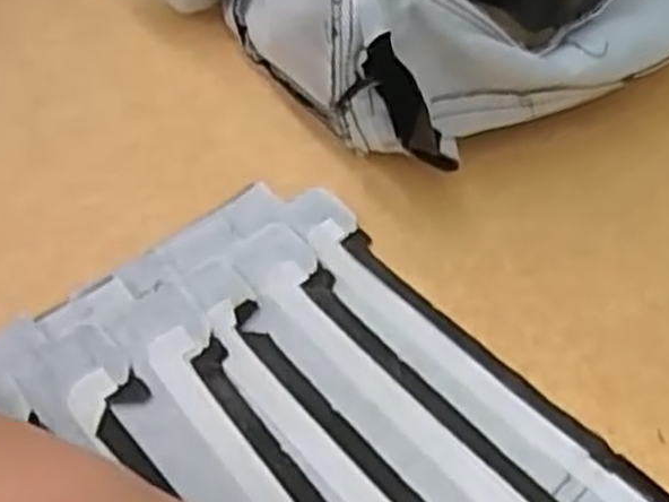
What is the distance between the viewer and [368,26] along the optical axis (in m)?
0.305

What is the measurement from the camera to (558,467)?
0.956 ft

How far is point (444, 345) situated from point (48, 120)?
0.211 metres

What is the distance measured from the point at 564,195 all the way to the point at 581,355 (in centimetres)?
8.5

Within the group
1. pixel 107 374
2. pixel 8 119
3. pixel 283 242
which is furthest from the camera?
pixel 8 119

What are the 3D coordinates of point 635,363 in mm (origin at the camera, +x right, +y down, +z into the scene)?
(110, 41, 317)

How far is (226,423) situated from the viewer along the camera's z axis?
30.6cm

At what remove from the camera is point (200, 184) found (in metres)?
0.382

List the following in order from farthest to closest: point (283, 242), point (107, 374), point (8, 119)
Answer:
point (8, 119)
point (283, 242)
point (107, 374)

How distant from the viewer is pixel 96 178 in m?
0.385

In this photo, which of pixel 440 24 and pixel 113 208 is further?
pixel 113 208

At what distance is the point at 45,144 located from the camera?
1.317 ft

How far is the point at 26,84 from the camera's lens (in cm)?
42.9

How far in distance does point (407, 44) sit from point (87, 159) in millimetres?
154

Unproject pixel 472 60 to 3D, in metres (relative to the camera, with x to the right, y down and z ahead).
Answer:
(0.055, -0.075, 0.344)

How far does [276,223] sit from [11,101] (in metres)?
0.148

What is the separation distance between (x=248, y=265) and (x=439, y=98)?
100 millimetres

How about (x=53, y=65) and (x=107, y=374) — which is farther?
(x=53, y=65)

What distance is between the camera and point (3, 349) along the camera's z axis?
0.320m

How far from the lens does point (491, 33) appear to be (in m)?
0.345

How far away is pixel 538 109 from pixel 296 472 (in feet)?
0.601

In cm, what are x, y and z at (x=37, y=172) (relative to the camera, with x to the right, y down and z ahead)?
(-12.3, -3.3, 38.9)
